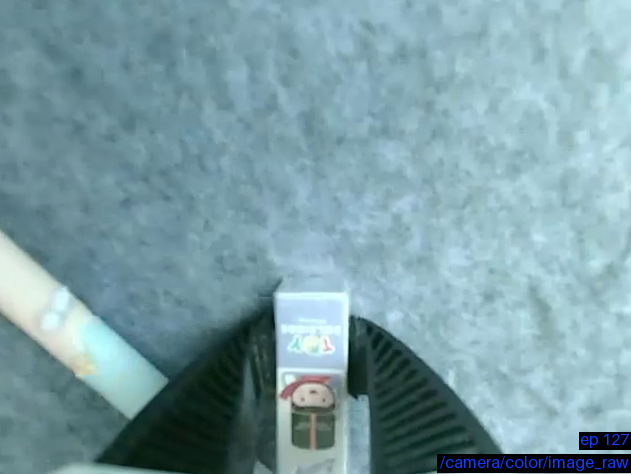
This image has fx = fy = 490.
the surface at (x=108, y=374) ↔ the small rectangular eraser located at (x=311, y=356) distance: 4.7 cm.
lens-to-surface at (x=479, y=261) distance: 11.4 cm.
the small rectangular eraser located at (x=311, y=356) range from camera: 10.9 cm.
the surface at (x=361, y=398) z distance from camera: 12.1 cm.
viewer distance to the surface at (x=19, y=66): 10.3 cm.
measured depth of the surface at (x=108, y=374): 11.5 cm.
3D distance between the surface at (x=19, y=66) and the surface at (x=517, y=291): 12.0 cm.
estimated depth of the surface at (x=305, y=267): 11.6 cm.
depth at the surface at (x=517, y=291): 11.6 cm.
